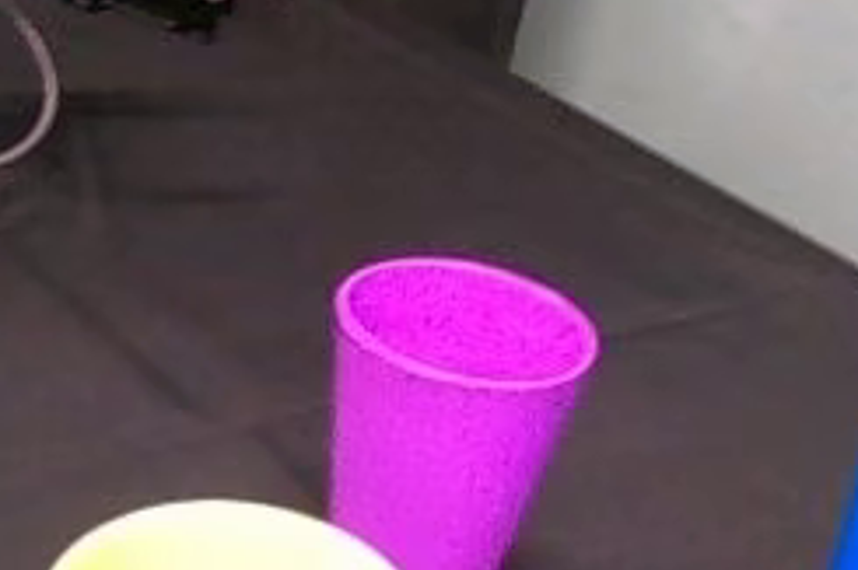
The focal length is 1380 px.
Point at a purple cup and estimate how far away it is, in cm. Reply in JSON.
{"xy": [425, 456], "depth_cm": 32.4}
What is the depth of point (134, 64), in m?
0.679
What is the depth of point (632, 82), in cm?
105.9
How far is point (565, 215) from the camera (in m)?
0.614
